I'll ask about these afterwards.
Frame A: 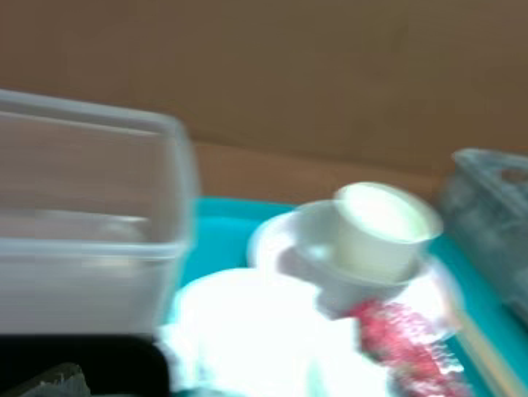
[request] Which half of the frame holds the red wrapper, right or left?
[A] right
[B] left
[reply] A
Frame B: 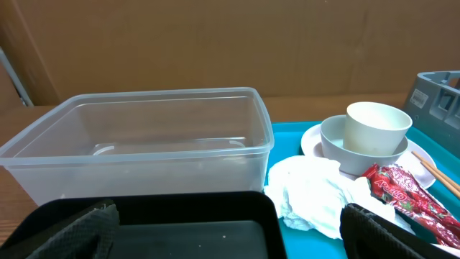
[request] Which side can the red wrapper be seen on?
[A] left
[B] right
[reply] B
